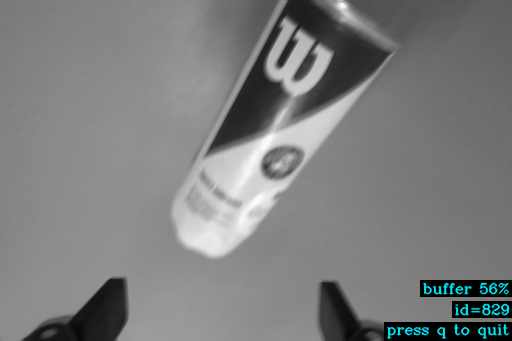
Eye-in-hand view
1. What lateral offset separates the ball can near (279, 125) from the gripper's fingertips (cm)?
right: 3.2
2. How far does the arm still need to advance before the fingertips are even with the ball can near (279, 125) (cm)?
4.3
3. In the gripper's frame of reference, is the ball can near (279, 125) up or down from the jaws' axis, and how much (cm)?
up: 8.9
